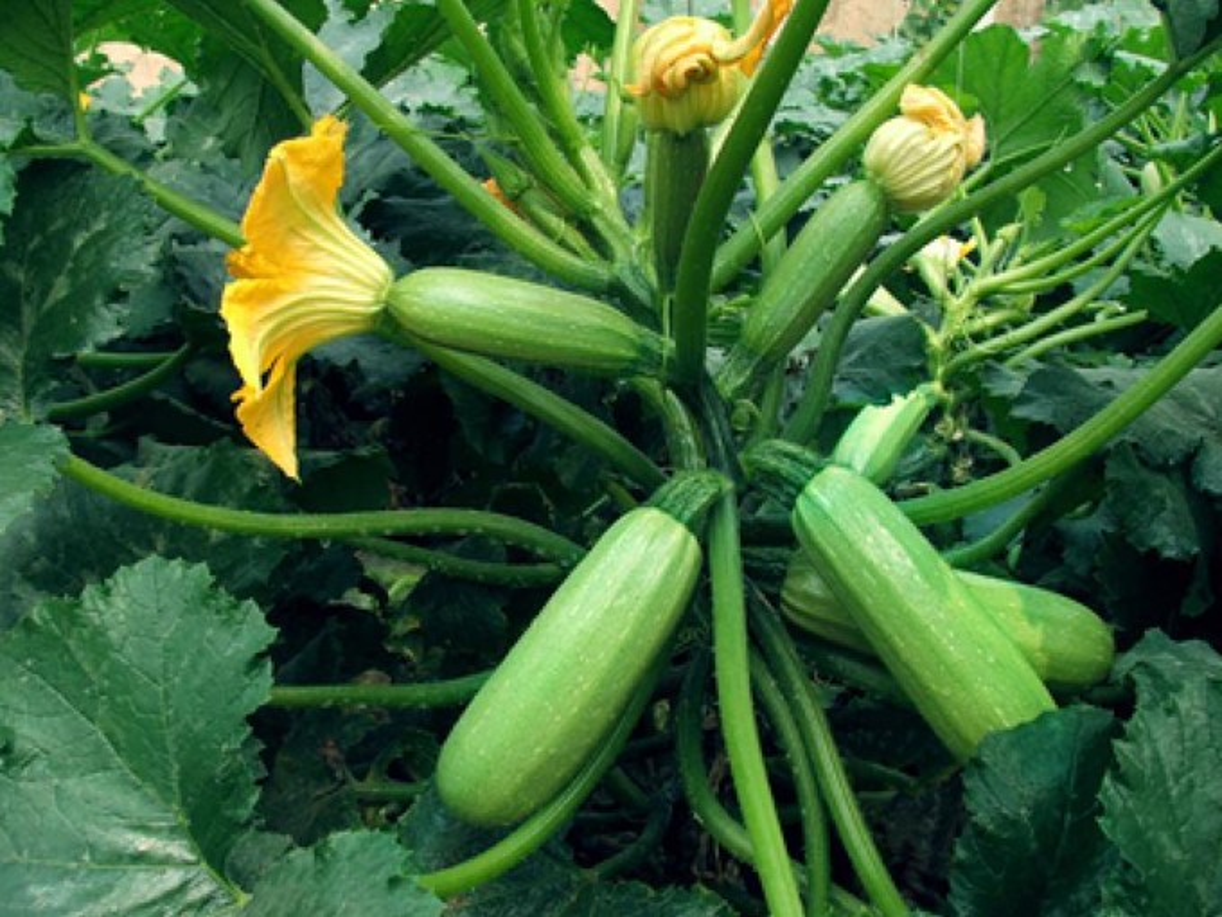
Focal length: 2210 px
What's the camera depth reading for the spot at pixel (1048,641)? I need it in mm. Number only. 893
camera to the closed flower bud at pixel (924,150) distance pls
I need it in mm. Number only. 916
Straight-line distance, the green zucchini fruit at pixel (1007,601) to the closed flower bud at pixel (924,150)? I need it in mm. Number only. 190
From the camera's point of view, is the spot at pixel (1204,619) or the open yellow flower at pixel (293,284) farther away? spot at pixel (1204,619)
Give the 3D distance separating the green stem at pixel (326,520) and the open yellow flower at pixel (293,284). I need it in mm. Number only. 104
